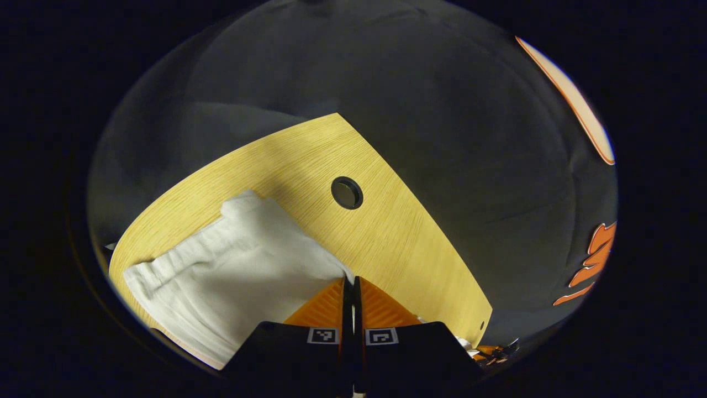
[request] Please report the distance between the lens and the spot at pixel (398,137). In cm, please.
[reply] Somewhere near 30.6 cm.
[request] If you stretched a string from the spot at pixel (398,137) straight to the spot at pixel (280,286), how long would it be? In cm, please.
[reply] ~32.1 cm
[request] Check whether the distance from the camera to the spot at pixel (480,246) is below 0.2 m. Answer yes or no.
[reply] No.
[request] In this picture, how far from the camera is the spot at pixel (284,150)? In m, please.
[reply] It's about 0.245 m away.
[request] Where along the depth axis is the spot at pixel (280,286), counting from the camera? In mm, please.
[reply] About 140 mm.
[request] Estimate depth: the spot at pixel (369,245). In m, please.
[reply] Maybe 0.266 m.
